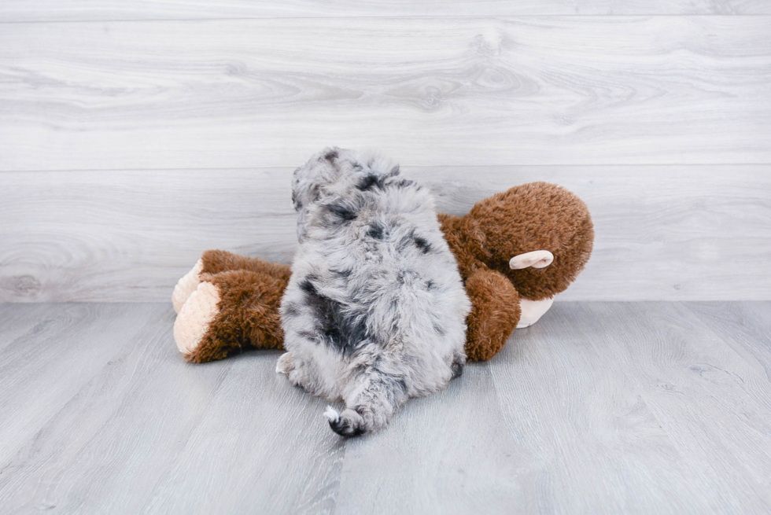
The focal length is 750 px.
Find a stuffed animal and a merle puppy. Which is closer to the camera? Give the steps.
Stuffed animal: at (481, 245), depth ≈ 74.9 cm
Merle puppy: at (368, 290), depth ≈ 64.2 cm
Depths: 64.2 < 74.9
Answer: merle puppy
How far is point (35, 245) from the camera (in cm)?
86.9
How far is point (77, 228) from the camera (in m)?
0.860
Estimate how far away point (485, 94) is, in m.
0.804
